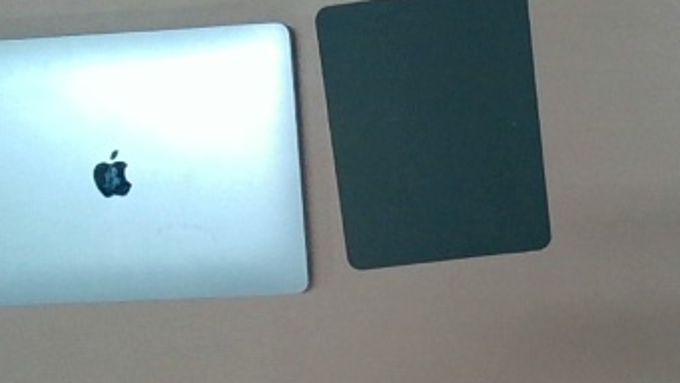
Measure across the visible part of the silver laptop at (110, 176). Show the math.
Real span ≈ 21.2 cm
Opposite edges: (101, 34), (118, 301)
Span in the image = √((118 − 101)² + (301 − 34)²) = 268 px
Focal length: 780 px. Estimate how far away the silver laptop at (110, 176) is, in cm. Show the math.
Depth = focal length × real span ÷ span in the image = 780 × 21.2 ÷ 268 = 61.7 cm
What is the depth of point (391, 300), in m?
0.63
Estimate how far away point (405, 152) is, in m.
0.61
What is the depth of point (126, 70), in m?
0.60
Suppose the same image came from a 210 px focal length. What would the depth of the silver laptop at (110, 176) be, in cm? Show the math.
Depth = focal length × real span ÷ span in the image = 210 × 21.2 ÷ 268 = 16.6 cm
